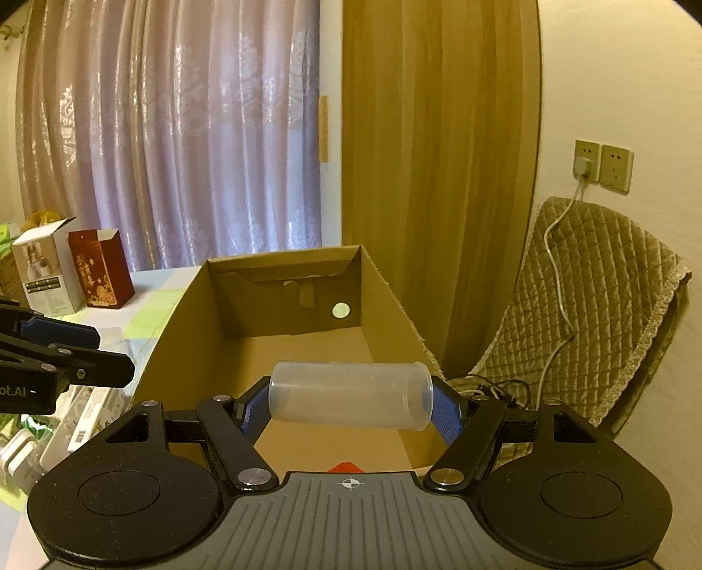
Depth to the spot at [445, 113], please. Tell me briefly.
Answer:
Estimated at 0.621 m.
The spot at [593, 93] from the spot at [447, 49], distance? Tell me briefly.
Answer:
About 0.338 m apart.
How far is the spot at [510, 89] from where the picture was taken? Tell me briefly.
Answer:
0.599 m, roughly.
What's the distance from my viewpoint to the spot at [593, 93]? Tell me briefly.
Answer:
About 0.441 m from the camera.
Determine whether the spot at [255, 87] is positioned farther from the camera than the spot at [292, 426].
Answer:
Yes
